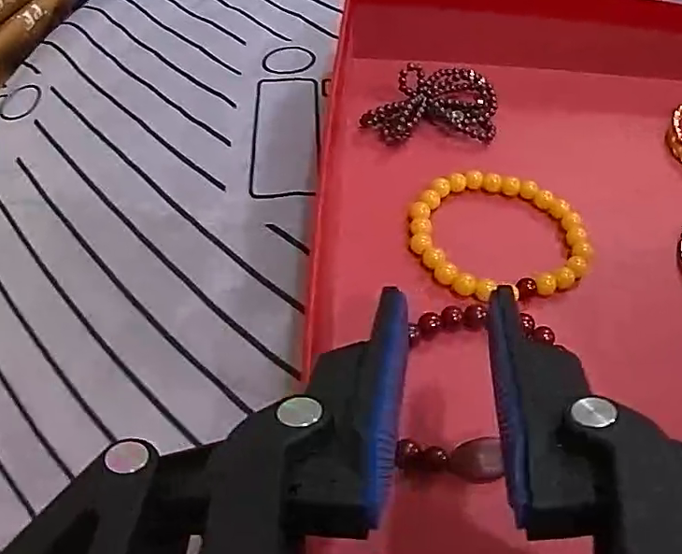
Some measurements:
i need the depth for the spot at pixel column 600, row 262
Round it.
About 19 cm

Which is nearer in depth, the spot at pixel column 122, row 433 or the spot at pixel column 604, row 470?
The spot at pixel column 604, row 470

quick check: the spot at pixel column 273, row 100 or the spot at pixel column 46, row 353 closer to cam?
The spot at pixel column 46, row 353

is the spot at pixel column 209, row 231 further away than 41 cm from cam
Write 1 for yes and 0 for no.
0

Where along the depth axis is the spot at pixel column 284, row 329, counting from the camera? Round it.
About 19 cm

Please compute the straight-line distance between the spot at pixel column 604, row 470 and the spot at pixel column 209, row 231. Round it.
About 17 cm

